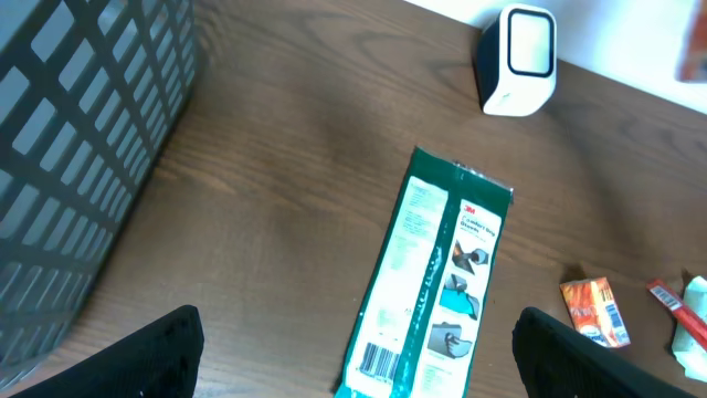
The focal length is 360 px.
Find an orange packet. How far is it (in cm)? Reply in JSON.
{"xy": [598, 321], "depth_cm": 40.0}
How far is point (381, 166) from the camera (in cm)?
44.1
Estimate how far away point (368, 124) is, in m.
0.45
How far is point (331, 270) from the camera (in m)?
0.39
